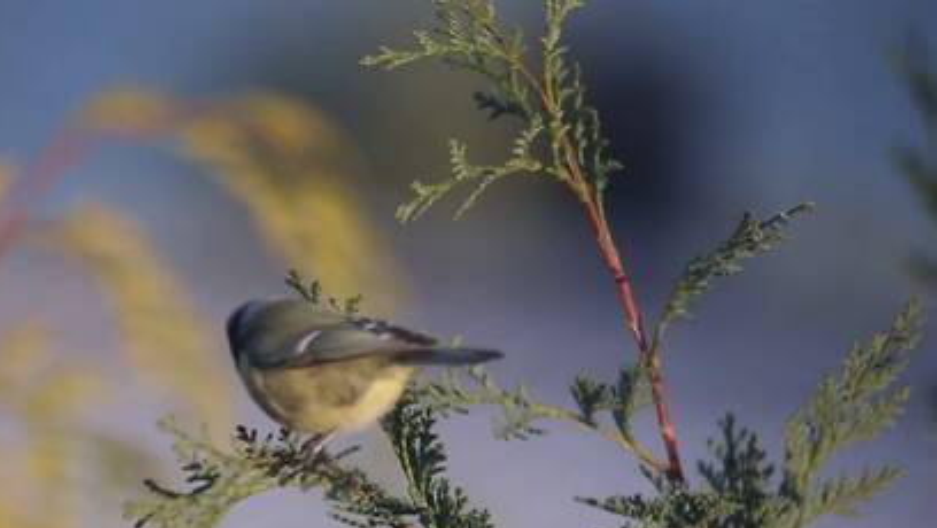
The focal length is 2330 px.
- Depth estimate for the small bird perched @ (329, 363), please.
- The small bird perched @ (329, 363) sits about 91.4 cm away.
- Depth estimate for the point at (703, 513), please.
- The point at (703, 513) sits about 73.8 cm away.
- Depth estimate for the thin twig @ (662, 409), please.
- The thin twig @ (662, 409) sits about 74.8 cm away.
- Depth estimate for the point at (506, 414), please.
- The point at (506, 414) sits about 76.3 cm away.
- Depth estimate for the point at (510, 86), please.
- The point at (510, 86) sits about 79.2 cm away.
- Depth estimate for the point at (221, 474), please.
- The point at (221, 474) sits about 76.7 cm away.
